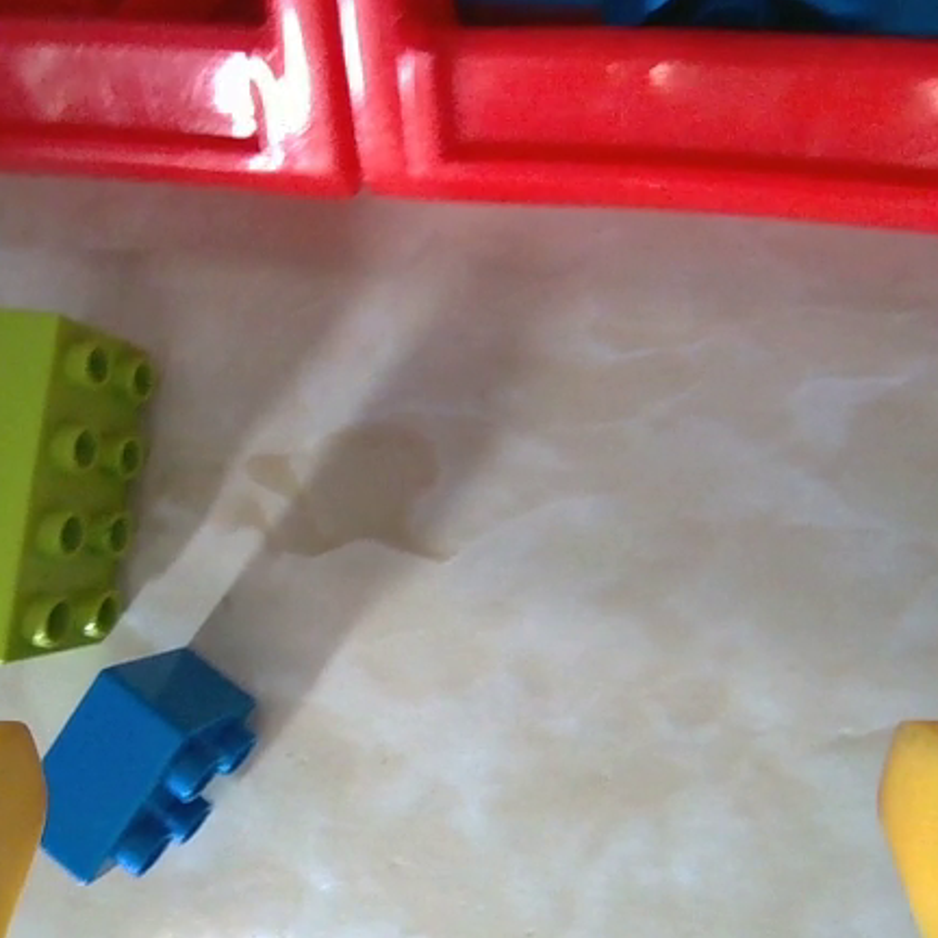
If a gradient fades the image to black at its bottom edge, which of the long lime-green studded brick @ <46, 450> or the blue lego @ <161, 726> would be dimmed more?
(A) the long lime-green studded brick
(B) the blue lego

B

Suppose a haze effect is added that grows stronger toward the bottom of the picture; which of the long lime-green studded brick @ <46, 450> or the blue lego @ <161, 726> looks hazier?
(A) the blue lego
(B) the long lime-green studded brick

A

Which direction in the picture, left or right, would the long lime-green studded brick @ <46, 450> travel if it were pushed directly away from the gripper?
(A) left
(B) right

A

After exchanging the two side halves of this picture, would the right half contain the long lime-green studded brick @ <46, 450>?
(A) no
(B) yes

B

